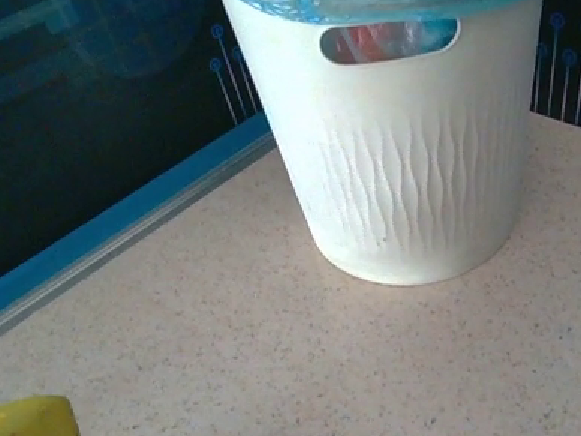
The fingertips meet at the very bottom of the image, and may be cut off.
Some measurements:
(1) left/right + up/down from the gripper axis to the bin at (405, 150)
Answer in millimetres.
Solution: right: 31 mm / down: 82 mm
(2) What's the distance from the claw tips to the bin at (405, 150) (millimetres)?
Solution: 352 mm
